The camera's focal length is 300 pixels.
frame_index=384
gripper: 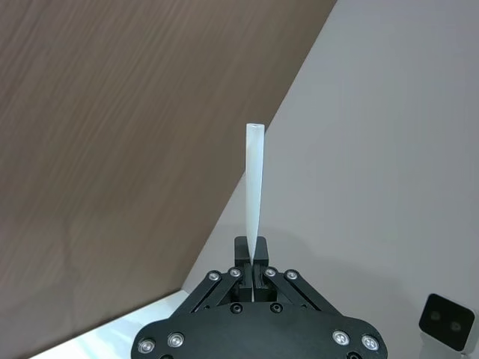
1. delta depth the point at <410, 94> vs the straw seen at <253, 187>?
46.0 centimetres.
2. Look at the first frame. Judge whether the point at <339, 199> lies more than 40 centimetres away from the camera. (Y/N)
Y.
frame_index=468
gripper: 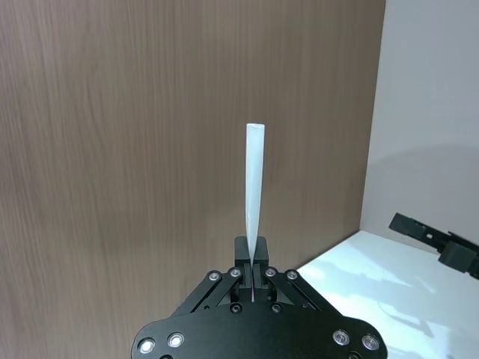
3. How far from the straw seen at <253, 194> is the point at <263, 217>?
37.4 centimetres.
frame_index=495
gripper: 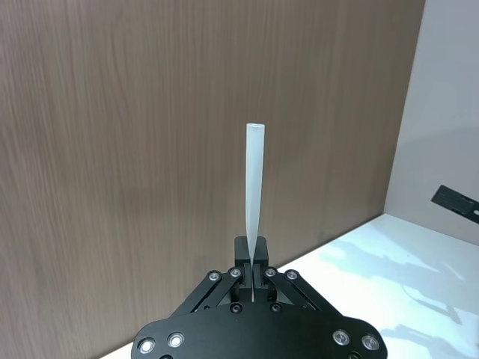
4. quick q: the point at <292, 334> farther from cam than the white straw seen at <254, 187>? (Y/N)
N.
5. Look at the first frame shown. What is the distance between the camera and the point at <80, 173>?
29.4 centimetres.
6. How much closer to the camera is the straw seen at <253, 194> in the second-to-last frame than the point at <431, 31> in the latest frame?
46.5 centimetres.
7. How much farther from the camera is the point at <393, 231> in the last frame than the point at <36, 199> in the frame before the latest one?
42.8 centimetres.
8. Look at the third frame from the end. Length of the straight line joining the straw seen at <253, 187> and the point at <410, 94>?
60.8 centimetres.
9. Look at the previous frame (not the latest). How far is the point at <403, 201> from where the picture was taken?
73.1 centimetres.
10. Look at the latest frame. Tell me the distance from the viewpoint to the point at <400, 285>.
51.7 centimetres.
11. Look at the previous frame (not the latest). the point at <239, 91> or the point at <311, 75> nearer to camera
The point at <239, 91>.
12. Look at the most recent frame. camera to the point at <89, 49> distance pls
26.2 centimetres.
